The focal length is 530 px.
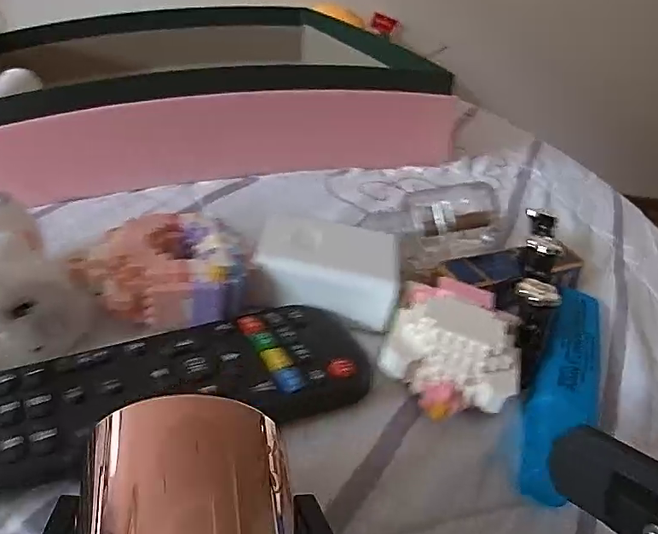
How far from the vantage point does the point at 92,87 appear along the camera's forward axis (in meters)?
0.210

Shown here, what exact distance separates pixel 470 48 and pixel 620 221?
142.5 centimetres

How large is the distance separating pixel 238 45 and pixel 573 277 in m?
0.346

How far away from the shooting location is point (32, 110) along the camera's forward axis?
20.3cm

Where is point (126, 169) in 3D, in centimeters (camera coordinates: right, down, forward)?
(-9.4, -5.0, 23.7)

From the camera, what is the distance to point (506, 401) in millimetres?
162

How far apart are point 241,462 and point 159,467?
0.049ft

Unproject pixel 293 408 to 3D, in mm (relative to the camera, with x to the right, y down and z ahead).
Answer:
(-9, 38, 138)

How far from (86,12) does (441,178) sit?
1146mm

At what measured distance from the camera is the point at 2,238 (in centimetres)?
12.8

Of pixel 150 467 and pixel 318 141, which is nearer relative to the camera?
pixel 150 467

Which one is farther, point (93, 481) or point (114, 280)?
point (114, 280)

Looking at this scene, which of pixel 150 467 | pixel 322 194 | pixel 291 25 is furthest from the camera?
pixel 291 25

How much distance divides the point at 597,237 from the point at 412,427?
193 millimetres

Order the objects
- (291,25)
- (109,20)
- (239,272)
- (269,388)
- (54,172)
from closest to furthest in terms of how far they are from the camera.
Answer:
1. (269,388)
2. (239,272)
3. (54,172)
4. (109,20)
5. (291,25)

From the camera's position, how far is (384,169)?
293 millimetres

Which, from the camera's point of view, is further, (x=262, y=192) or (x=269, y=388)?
(x=262, y=192)

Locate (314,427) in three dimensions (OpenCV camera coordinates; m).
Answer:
(-0.003, 0.044, 0.142)

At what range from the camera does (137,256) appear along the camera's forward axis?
16.0 centimetres

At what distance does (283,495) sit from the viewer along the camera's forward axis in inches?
3.61

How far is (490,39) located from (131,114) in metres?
1.604

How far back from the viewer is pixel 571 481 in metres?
0.111

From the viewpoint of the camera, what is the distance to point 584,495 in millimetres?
106
